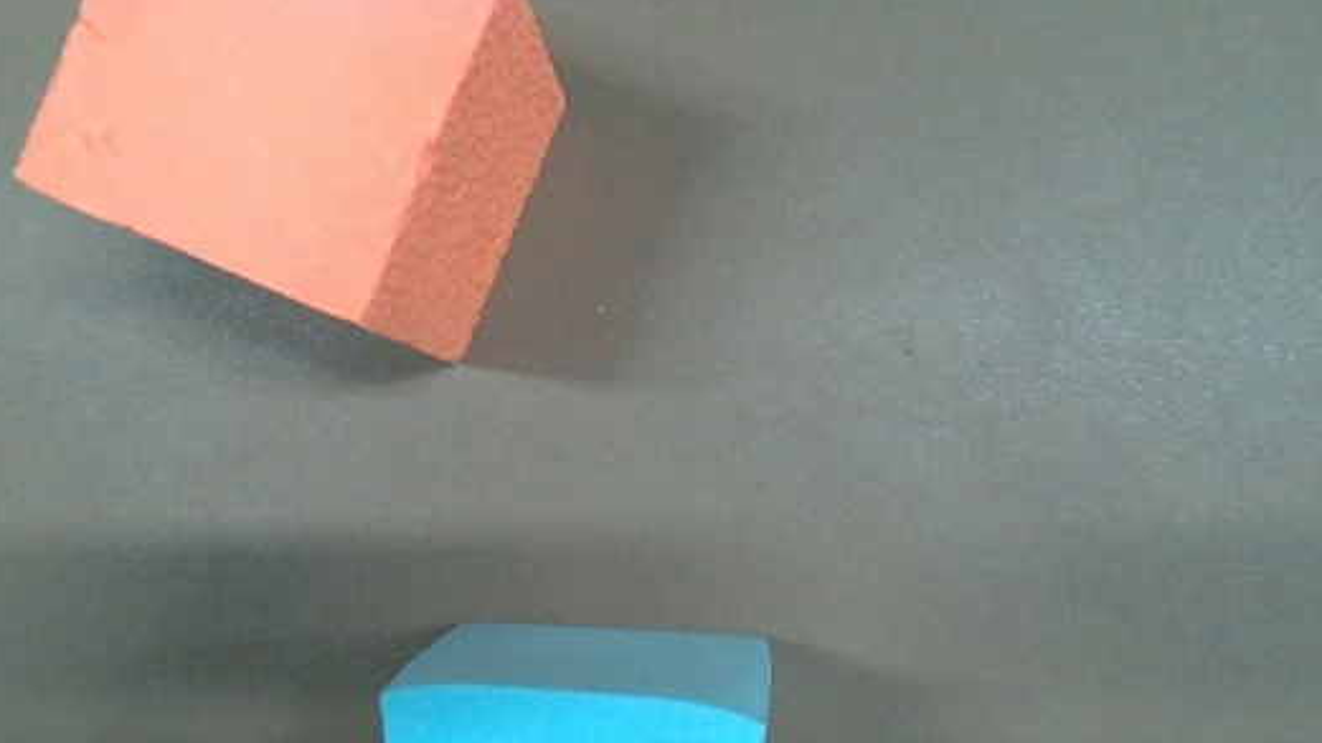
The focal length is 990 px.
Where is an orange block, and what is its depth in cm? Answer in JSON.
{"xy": [277, 97], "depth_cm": 14.9}
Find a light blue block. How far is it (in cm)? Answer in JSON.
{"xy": [579, 736], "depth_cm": 13.9}
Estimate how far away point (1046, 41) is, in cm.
19.8
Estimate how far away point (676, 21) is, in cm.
20.4
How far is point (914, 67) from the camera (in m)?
0.200
